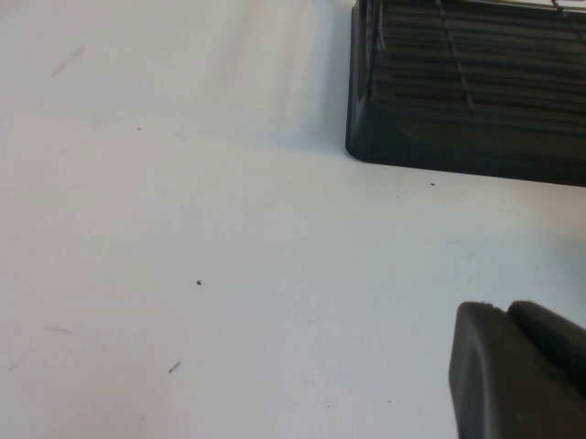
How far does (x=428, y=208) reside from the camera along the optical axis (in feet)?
1.171

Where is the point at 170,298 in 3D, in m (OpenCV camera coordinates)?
(-0.068, 0.040, 0.304)

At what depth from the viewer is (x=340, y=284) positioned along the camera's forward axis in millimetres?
311

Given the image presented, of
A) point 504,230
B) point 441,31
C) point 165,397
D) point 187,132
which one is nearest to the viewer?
point 165,397

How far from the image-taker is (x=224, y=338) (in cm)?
28.5

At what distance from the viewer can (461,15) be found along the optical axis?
0.521 meters

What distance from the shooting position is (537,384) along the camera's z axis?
0.277 feet

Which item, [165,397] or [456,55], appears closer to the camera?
[165,397]

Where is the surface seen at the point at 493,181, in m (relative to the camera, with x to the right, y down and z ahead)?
(0.133, -0.029, 0.376)

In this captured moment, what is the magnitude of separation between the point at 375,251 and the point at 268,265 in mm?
64

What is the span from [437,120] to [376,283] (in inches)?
5.12

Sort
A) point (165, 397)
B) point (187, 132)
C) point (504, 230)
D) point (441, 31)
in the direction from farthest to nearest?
point (441, 31) > point (187, 132) > point (504, 230) > point (165, 397)

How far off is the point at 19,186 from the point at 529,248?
1.067 ft

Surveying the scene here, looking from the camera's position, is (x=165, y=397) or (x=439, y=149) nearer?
(x=165, y=397)

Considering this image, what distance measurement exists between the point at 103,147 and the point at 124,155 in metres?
0.019

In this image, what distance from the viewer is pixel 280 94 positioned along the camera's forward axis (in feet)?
1.484

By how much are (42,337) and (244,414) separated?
0.115 metres

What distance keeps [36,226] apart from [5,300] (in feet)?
0.185

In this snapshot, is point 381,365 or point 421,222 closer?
point 381,365

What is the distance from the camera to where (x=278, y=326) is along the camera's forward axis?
291 mm

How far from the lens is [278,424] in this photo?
252 mm

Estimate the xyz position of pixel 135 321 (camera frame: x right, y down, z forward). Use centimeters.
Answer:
(-8.4, 5.1, 29.4)

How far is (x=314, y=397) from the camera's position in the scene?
0.262m
